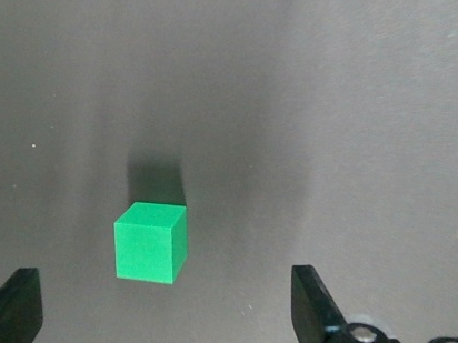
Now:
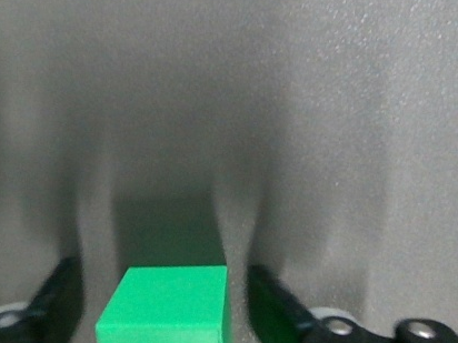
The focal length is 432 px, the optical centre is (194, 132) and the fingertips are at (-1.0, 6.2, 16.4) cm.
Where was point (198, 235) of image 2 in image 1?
[173, 188]
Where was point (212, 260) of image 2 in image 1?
[178, 201]
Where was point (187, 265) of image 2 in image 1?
[165, 204]
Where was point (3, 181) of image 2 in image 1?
[73, 153]
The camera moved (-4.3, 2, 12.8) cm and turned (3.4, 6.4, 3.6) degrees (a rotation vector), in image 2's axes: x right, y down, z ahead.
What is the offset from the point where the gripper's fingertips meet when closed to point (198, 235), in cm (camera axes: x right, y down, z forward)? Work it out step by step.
In image 1: (173, 188)
Lens distortion: small
Corrected for the turn = (173, 188) rotated by (-3.4, -6.4, -3.6) degrees = (128, 218)
Disparity in x = 128 - 198 = -70 px
Pixels from centre = 128 - 194 = -66 px
Depth = (focal length · move right - pixels from centre · move ahead) / disparity = (432 · (-4.3) - (-66) · 12.8) / (-70) = (-1857.6 - (-844.8)) / (-70) = -1012.8 / (-70) = 14.5 cm
Right of the camera = (x - centre x) · depth / focal length = (198 - 194) · 14.5 / 432 = 0.1 cm
Down from the camera = (y - centre y) · depth / focal length = (235 - 132) · 14.5 / 432 = 3.5 cm
Offset = (right, down, depth) - fingertips = (0.1, 3.5, 14.5) - (-1.0, 6.2, 16.4) = (1.1, -2.7, -1.9) cm
If I closed now, would that point be between the fingertips? no
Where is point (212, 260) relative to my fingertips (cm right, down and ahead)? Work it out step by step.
In image 1: (178, 201)
Lens distortion: small
Corrected for the turn = (178, 201) rotated by (-3.4, -6.4, -3.6) degrees = (134, 231)
Disparity in x = 134 - 212 = -78 px
Pixels from centre = 134 - 194 = -60 px
Depth = (focal length · move right - pixels from centre · move ahead) / disparity = (432 · (-4.3) - (-60) · 12.8) / (-78) = (-1857.6 - (-768)) / (-78) = -1089.6 / (-78) = 14.0 cm
Right of the camera = (x - centre x) · depth / focal length = (212 - 194) · 14.0 / 432 = 0.6 cm
Down from the camera = (y - centre y) · depth / focal length = (260 - 132) · 14.0 / 432 = 4.1 cm
Offset = (right, down, depth) - fingertips = (0.6, 4.1, 14.0) - (-1.0, 6.2, 16.4) = (1.6, -2.1, -2.4) cm
If I closed now, would that point be between the fingertips? no
